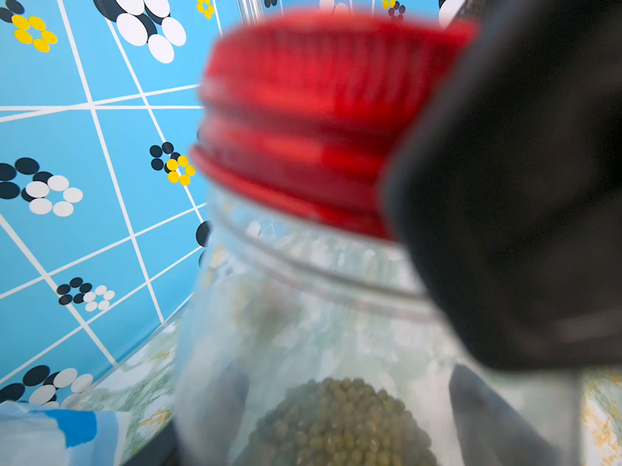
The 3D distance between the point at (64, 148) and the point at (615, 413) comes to 764 millimetres.
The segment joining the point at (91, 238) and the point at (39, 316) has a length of 114 millimetres.
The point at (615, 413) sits 253 millimetres from the camera.
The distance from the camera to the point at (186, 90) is 545 millimetres.
